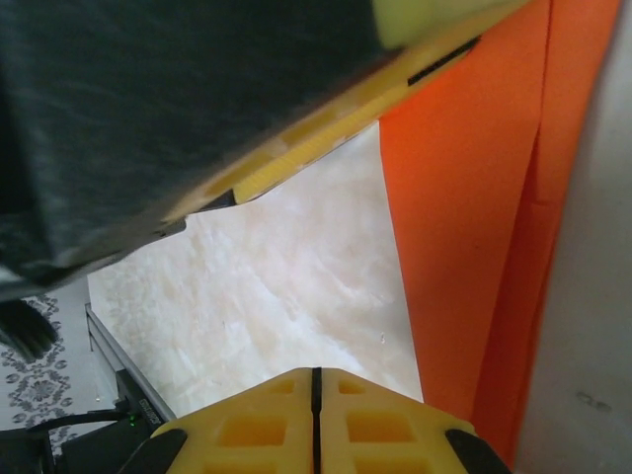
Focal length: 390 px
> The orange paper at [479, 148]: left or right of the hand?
right
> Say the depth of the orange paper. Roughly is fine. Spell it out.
eight centimetres
